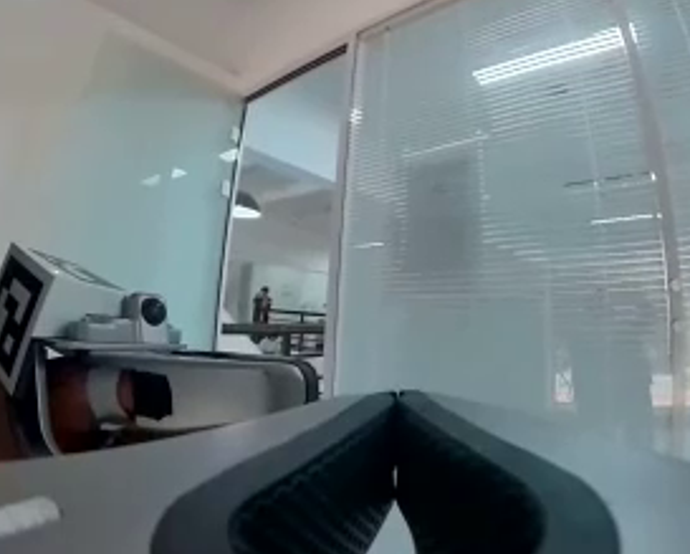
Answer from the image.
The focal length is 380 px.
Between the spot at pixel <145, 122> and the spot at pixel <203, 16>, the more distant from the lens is the spot at pixel <203, 16>.
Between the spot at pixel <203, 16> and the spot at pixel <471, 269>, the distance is 2239 millimeters.
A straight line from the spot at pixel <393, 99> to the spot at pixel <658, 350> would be 1191 millimeters long.
